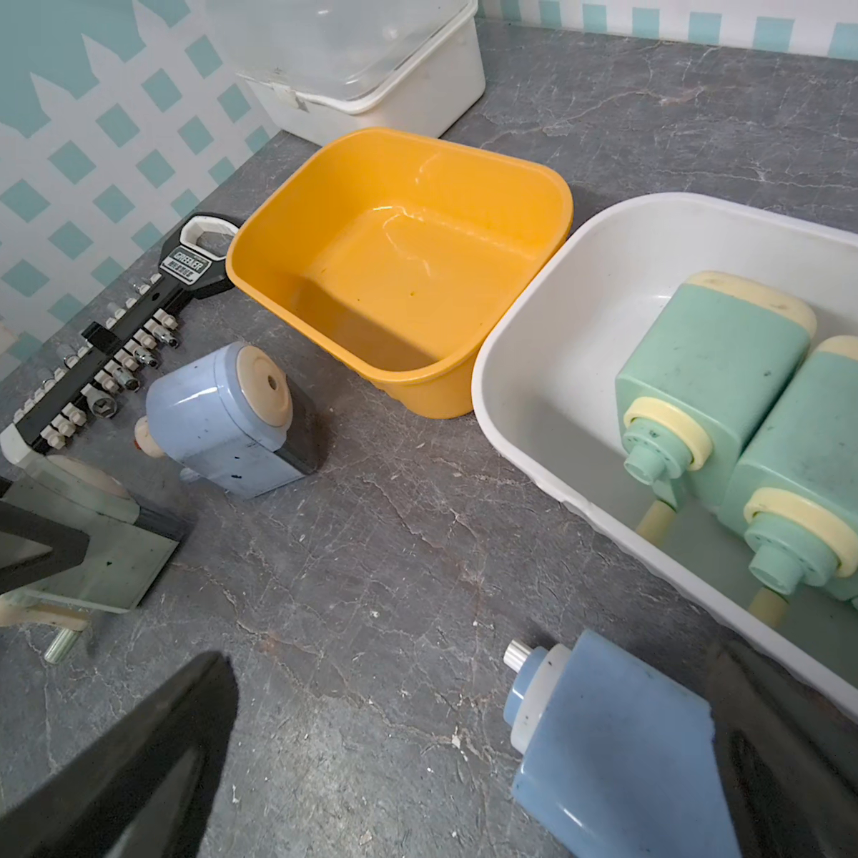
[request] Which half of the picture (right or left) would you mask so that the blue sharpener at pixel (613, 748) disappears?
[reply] right
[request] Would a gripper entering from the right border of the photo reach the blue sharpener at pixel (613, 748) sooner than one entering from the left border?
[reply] yes
